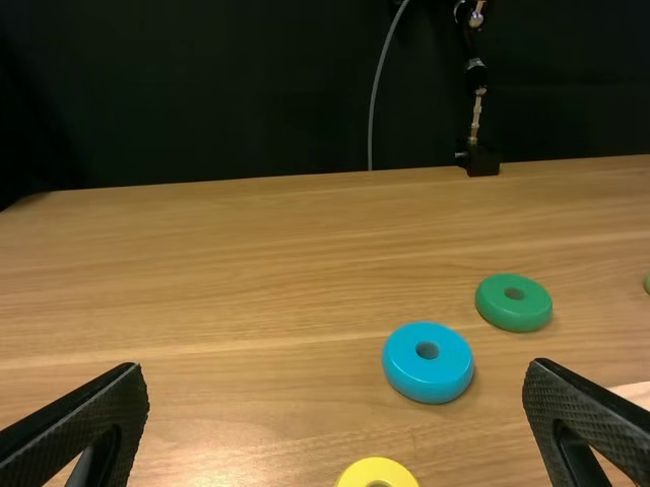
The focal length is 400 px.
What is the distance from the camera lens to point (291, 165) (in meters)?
0.70

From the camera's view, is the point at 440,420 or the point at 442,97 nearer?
the point at 440,420

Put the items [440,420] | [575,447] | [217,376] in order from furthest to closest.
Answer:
[217,376], [440,420], [575,447]

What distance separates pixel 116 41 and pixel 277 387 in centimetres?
57.6

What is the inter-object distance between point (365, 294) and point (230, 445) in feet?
0.55

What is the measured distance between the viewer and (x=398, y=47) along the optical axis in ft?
2.04

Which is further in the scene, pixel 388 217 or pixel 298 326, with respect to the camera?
pixel 388 217

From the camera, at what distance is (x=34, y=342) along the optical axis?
0.32 metres

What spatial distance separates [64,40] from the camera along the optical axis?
0.58 metres

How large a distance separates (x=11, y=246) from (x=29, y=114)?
288mm

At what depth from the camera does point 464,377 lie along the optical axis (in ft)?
0.83

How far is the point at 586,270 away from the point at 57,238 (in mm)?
574

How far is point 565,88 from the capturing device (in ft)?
2.23

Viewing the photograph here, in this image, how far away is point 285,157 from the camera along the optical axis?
691 mm

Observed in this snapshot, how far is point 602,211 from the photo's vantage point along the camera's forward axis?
0.47 m

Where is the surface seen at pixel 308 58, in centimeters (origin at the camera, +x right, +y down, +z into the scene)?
(-3.2, -28.6, 61.6)

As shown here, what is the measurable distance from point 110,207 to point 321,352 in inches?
15.59

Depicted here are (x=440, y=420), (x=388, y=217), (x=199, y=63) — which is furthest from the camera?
(x=199, y=63)

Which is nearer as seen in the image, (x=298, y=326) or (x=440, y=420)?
(x=440, y=420)

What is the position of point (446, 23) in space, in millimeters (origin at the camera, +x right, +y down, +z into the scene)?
(183, -338, 610)

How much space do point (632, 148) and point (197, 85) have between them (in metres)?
0.79

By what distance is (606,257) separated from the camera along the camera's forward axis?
15.44 inches

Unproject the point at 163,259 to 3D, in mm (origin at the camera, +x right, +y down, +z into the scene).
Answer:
(-175, 19, 419)
